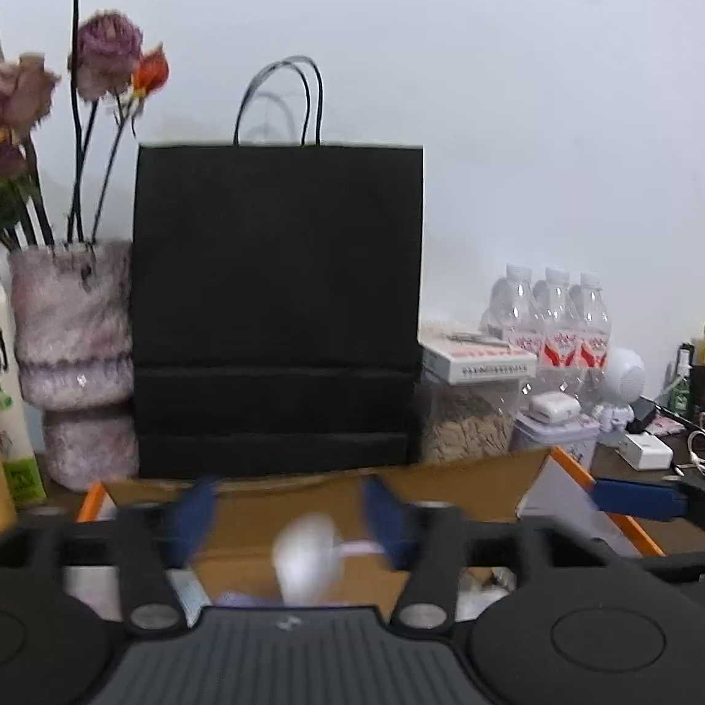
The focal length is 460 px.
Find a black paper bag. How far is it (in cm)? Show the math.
Pixel: (274, 299)
Edges: (131, 311), (418, 311)
Size in pixels = 418 − 131 = 287 px
Physical size ≈ 25.0 cm
Distance = focal length × physical size ÷ size in pixels = 460 × 25.0 ÷ 287 = 40.1 cm
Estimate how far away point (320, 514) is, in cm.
29.5
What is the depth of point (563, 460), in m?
0.288
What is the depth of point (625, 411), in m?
0.519
